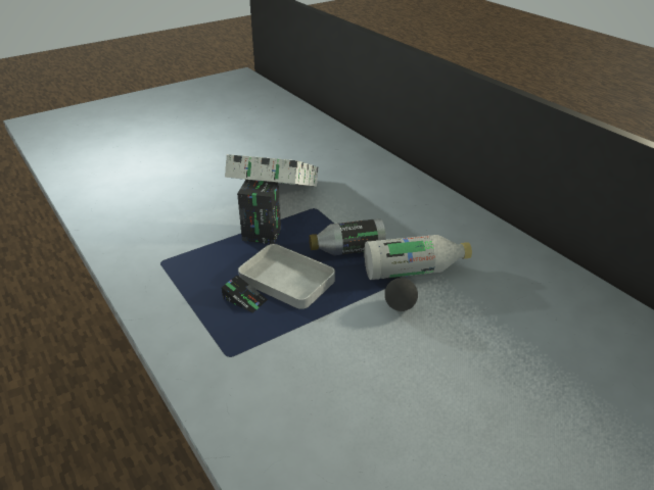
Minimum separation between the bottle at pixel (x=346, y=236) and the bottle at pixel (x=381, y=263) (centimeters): 1.9
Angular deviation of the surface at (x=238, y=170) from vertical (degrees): 31
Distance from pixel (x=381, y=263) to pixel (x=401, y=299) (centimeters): 8.9
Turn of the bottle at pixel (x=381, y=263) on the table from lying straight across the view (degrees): 10
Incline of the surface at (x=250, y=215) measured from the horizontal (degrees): 90
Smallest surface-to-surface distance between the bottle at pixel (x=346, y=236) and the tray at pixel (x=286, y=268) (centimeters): 2.1
